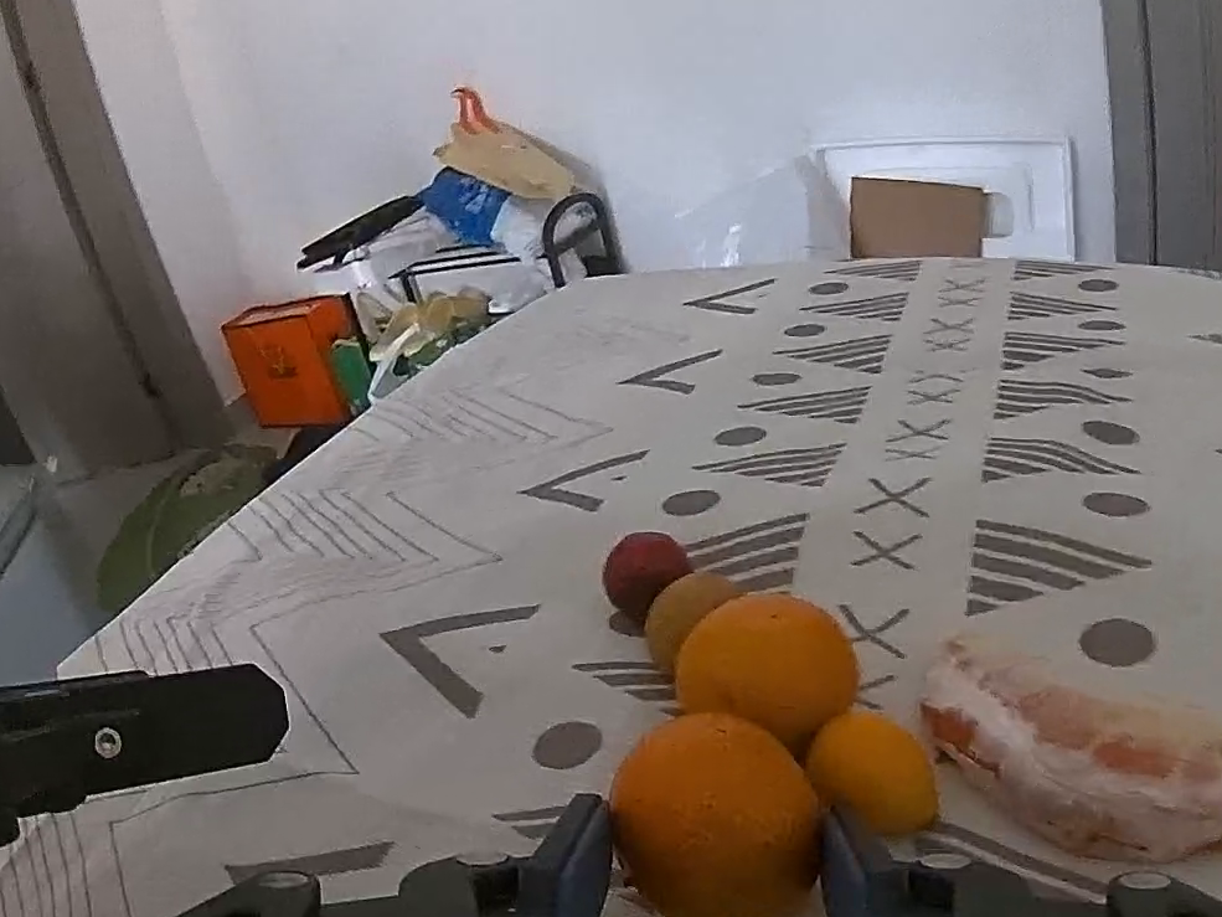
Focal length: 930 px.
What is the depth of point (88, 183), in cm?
195.7
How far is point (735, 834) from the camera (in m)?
0.13
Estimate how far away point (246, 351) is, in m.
2.29
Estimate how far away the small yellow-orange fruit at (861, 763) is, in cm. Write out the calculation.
True span ≈ 2.9 cm
Edges: (816, 735), (938, 811)
Span in the image = √((938 - 816)² + (811 - 735)²) = 144 px
Depth = focal length × true span / span in the image = 930 × 2.9 / 144 = 18.7 cm
